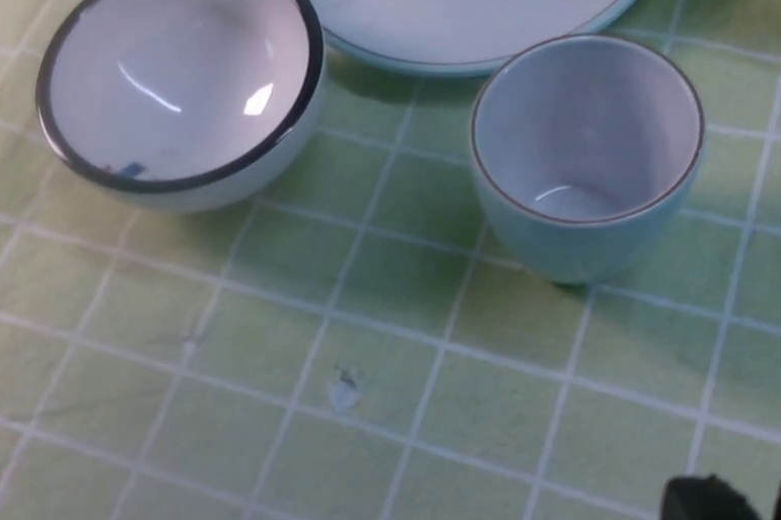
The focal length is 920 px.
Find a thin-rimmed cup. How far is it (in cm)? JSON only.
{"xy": [585, 115], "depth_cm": 33.2}
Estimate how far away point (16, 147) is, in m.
0.415
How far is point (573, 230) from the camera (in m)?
0.282
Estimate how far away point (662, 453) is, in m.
0.322
